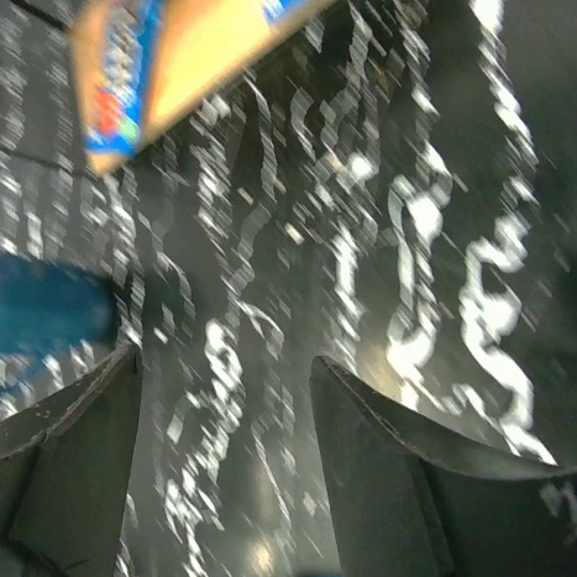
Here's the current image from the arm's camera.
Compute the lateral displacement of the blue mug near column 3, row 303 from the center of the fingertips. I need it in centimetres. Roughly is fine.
left: 15 cm
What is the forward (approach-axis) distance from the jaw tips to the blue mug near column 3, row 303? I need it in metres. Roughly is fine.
0.13 m
